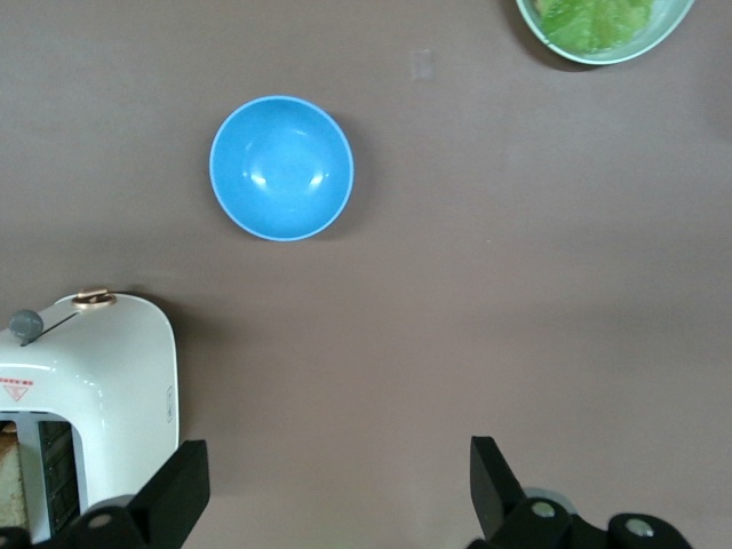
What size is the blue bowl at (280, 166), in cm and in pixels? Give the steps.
Real span ~ 13.7 cm
Opposite edges: (281, 96), (281, 240)
Apparent span = 240 - 96 = 144 px
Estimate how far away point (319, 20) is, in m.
0.440
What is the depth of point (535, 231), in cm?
50.9
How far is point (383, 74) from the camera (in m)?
0.456
